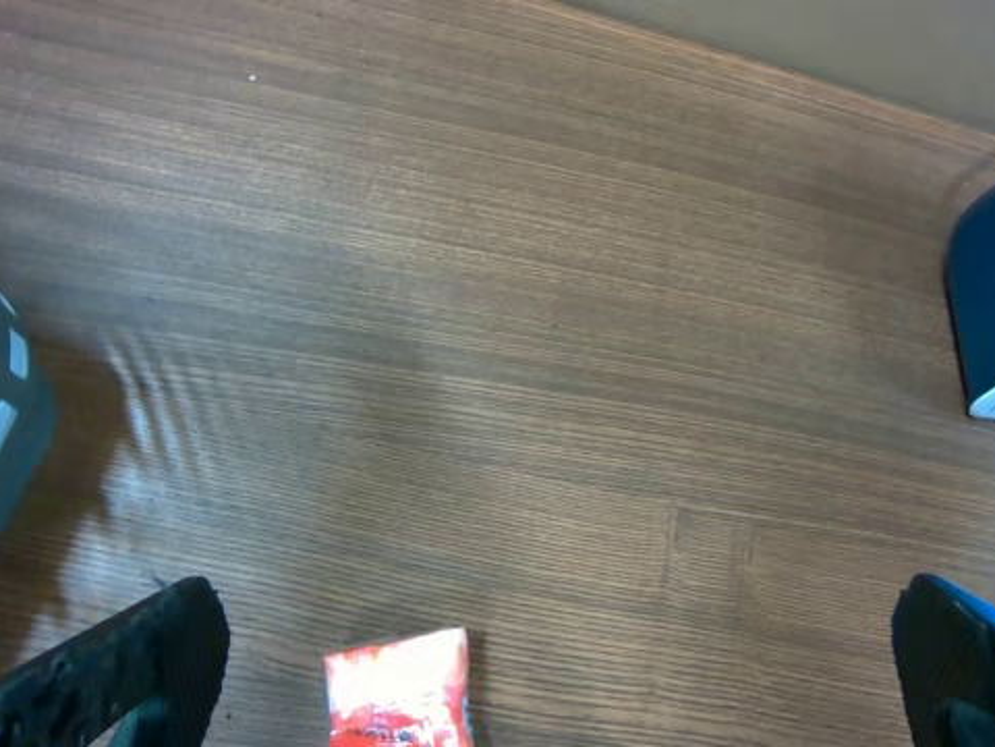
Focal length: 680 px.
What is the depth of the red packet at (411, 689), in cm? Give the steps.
Real span ≈ 4.9 cm
Opposite edges: (329, 693), (468, 687)
Span in pixels = √((468 - 329)² + (693 - 687)²) = 139 px
Distance = focal length × real span / span in pixels = 680 × 4.9 / 139 = 24.0 cm
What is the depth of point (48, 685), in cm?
6.5
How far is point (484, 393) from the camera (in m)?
0.315
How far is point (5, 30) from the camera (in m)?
0.335
